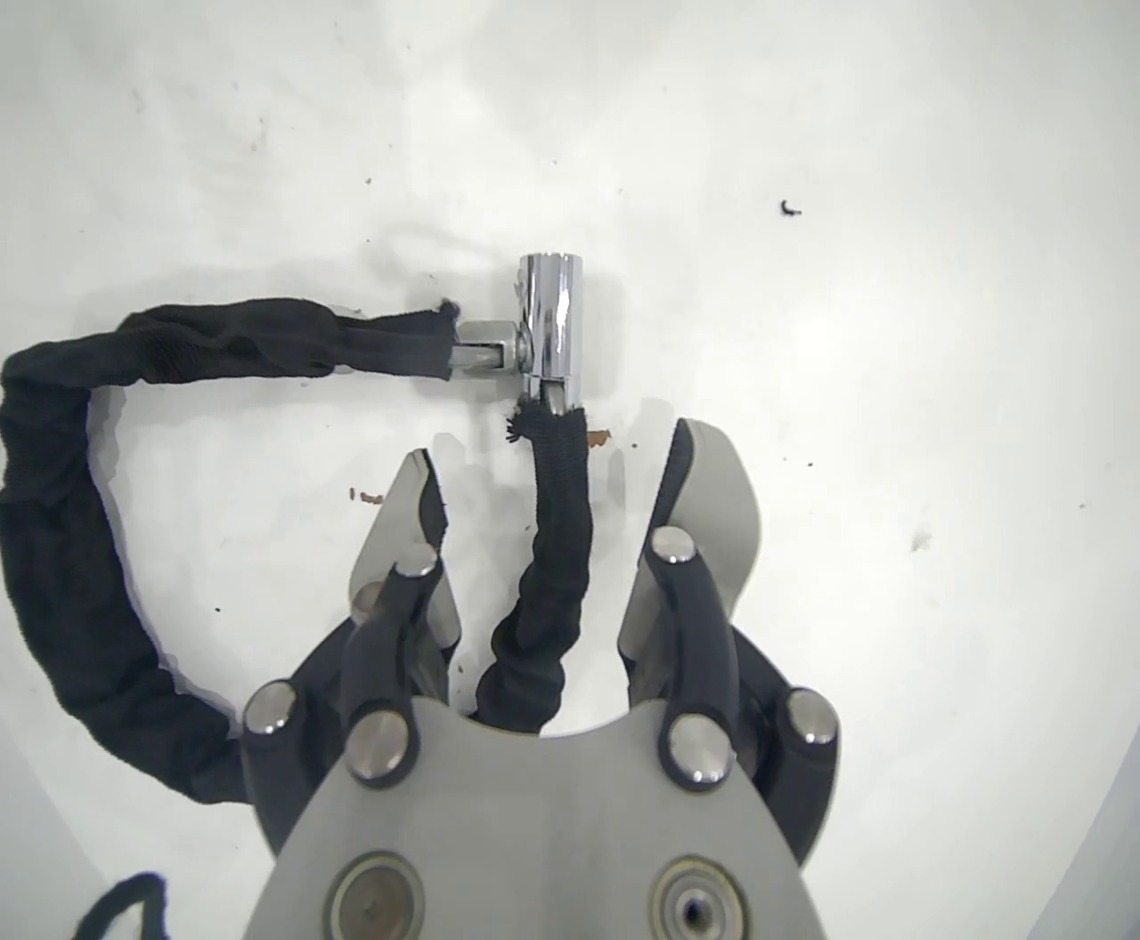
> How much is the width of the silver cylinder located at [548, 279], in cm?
1.6 centimeters
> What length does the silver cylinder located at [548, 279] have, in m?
0.040 meters
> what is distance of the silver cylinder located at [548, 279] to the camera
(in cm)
11.4 centimeters
